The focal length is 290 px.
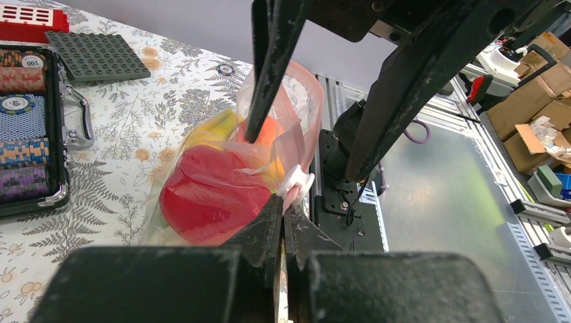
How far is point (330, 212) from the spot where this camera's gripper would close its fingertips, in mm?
358

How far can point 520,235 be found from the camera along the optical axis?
0.636 metres

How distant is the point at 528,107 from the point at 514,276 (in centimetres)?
282.8

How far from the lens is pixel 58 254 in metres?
0.333

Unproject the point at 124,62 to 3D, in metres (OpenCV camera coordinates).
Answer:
(-0.306, -0.191, 0.539)

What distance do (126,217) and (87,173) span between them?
0.090 meters

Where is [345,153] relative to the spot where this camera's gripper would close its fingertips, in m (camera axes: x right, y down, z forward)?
(0.102, -0.038, 0.348)

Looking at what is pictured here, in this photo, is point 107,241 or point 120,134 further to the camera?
point 120,134

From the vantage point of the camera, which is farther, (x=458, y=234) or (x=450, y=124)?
(x=450, y=124)

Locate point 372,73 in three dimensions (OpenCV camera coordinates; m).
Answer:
(0.225, -0.239, 0.758)

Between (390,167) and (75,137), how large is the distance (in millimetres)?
570

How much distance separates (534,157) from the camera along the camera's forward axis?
7.859 feet

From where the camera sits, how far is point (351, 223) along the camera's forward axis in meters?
0.493

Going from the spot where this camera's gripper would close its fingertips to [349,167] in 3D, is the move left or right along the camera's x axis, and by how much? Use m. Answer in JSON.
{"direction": "right", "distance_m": 0.031}

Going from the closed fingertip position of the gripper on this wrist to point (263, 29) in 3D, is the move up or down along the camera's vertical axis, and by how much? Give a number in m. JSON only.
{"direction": "up", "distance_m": 0.084}

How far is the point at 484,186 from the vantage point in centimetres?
70.7

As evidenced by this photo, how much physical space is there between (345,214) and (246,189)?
0.333 meters

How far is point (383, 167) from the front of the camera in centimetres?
61.7

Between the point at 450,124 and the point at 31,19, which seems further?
the point at 450,124

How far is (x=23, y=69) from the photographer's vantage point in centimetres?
41.6

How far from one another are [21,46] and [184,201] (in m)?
0.472

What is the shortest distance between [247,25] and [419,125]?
0.514 metres

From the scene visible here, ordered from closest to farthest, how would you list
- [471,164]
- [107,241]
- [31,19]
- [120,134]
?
1. [107,241]
2. [120,134]
3. [31,19]
4. [471,164]

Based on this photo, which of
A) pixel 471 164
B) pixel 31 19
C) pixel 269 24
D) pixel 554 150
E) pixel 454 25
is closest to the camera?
pixel 454 25

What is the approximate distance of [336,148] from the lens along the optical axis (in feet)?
1.707

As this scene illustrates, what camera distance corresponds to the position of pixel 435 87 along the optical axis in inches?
4.38

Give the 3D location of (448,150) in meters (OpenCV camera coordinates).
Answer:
(0.421, -0.037, 0.752)
